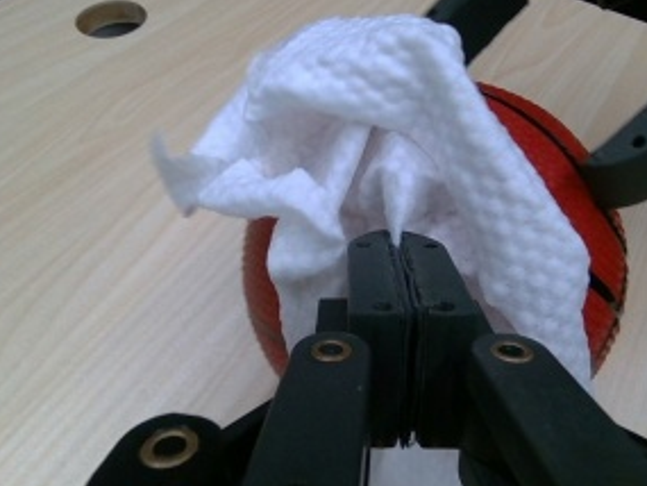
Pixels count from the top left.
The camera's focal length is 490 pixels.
From the camera, how far is the white wipe located at (382,148)? (in millimeters) -> 109
From the camera, how far is point (284,409)? (in millimeters) -> 60
From the camera, how far is point (76,255)? (in millimeters) -> 249
From the camera, how far is point (185,282)? (in millimeters) -> 240
From the camera, how far is point (51,291)? (in millimeters) -> 237
From the camera, how far is point (66,23)? (in millimeters) -> 366
What distance is there between point (452,73) and the white wipe located at (382,148)? (in millimeters) -> 24
